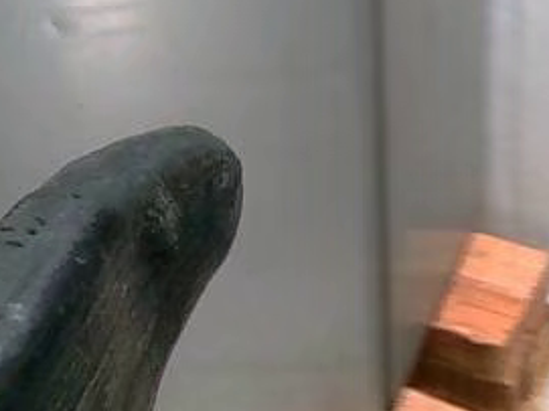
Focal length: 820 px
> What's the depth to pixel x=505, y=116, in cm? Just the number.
98.0
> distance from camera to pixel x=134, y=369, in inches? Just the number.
3.2
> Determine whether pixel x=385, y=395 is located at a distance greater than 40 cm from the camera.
yes
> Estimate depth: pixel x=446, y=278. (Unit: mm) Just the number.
919
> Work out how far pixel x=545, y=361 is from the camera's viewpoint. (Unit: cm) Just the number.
108.1
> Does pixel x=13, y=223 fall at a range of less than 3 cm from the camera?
no
